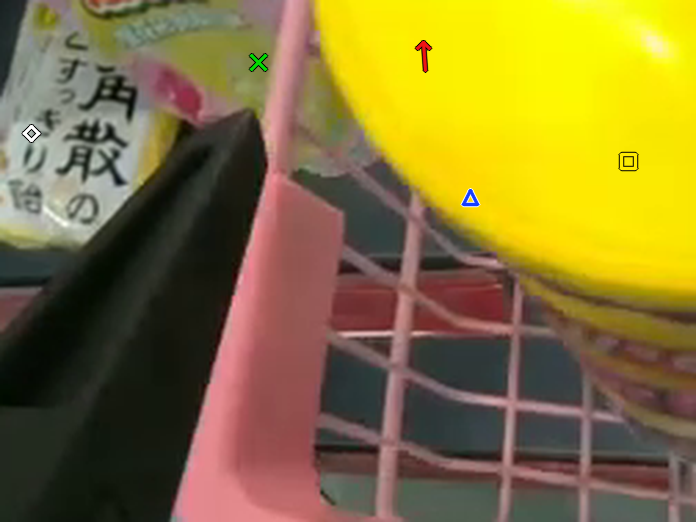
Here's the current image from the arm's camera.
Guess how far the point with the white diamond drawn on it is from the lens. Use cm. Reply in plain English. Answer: Measured from the camera, the point with the white diamond drawn on it is 55.2 cm away.
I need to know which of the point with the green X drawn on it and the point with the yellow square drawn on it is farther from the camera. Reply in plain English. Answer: Out of the point with the green X drawn on it and the point with the yellow square drawn on it, the one further from the camera is the point with the green X drawn on it.
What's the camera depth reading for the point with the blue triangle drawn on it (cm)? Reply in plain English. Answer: From the viewpoint of this photo, the point with the blue triangle drawn on it is 7.6 cm away.
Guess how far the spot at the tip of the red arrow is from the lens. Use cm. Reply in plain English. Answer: In camera coordinates, the spot at the tip of the red arrow has a depth of 8.1 cm.
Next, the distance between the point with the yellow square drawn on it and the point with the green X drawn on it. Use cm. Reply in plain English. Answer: Straight-line distance, the point with the yellow square drawn on it to the point with the green X drawn on it: 34.2 cm.
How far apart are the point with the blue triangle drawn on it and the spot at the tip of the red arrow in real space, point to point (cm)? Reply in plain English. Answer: The segment joining the point with the blue triangle drawn on it and the spot at the tip of the red arrow has a length of 1.5 cm.
